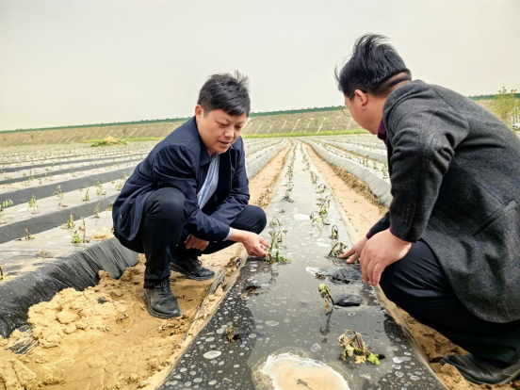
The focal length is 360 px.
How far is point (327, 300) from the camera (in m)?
1.84
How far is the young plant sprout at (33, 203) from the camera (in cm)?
391.6
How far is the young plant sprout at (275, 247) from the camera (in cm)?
257.6
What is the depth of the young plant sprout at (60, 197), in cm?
452.5
